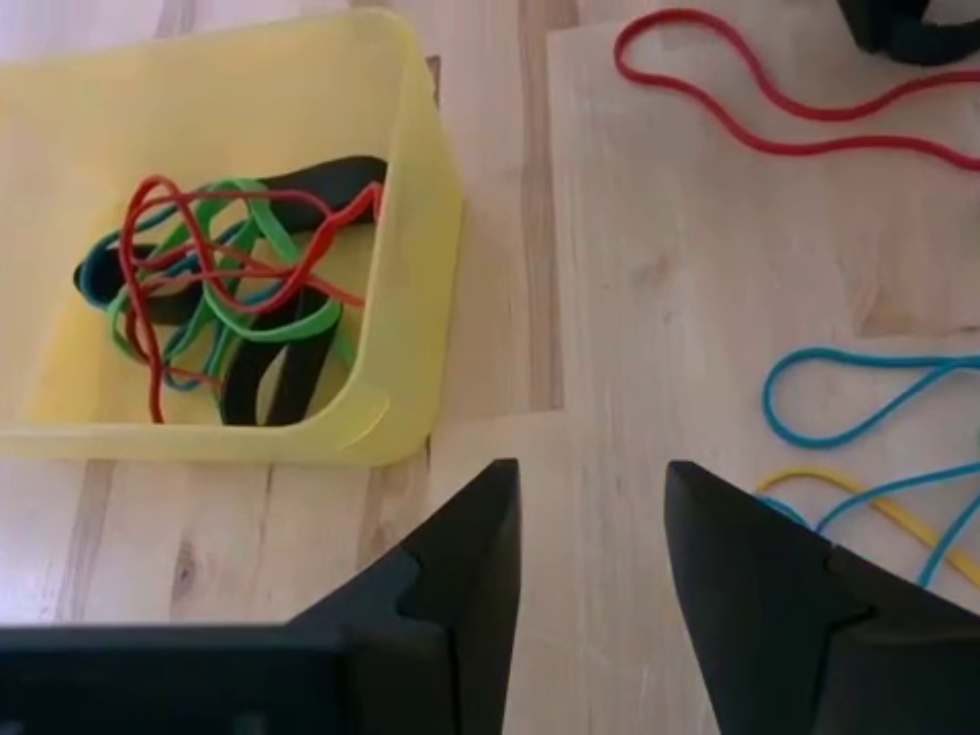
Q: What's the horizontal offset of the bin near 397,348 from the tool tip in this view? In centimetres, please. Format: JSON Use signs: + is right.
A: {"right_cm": -4.6}
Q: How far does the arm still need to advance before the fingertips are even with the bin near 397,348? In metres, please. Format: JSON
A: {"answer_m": 0.066}
